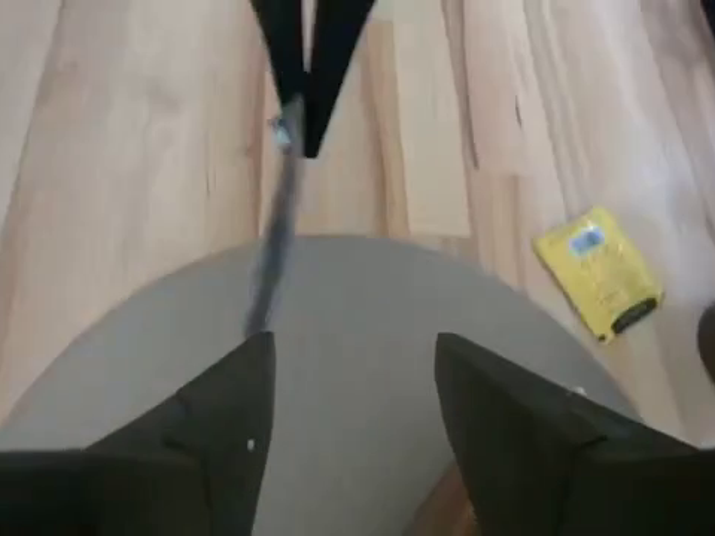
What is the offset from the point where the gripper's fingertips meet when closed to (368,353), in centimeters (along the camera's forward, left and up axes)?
(16.2, -0.5, -2.9)

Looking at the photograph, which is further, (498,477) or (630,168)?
(630,168)

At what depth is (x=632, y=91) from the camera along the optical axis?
40.2 centimetres

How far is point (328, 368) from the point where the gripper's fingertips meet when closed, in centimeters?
15.8

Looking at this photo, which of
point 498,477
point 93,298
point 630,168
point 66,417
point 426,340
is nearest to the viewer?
point 498,477

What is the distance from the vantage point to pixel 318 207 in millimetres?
297

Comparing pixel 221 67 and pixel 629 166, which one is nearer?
pixel 221 67

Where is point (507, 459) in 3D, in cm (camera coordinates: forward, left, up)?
(7.8, -2.4, -3.0)

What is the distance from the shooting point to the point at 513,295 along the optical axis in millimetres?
307

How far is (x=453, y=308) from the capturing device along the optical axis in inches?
11.56

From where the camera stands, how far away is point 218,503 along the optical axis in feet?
0.20

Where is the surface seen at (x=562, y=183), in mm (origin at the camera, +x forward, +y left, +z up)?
(350, -142, 59)

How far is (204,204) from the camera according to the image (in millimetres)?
279

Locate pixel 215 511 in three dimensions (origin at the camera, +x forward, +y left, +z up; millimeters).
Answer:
(60, 18, -31)

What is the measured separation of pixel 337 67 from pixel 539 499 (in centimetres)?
12.4

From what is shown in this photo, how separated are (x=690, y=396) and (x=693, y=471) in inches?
12.70

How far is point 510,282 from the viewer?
1.020 feet

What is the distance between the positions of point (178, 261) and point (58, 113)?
122mm

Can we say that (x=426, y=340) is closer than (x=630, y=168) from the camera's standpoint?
Yes

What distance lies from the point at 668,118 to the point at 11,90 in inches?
18.53

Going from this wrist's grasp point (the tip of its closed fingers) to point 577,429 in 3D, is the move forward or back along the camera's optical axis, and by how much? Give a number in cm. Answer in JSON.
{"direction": "back", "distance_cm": 4.3}

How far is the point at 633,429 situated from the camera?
0.07m

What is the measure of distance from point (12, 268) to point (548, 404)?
0.883 feet

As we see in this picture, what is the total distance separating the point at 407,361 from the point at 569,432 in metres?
0.21

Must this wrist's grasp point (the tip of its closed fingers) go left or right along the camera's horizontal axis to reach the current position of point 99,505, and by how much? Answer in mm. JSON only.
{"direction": "left", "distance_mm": 20}

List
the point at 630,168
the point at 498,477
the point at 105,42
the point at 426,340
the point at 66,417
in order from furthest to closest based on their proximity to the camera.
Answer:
the point at 630,168, the point at 105,42, the point at 426,340, the point at 66,417, the point at 498,477

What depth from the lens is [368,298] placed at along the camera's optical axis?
11.15 inches
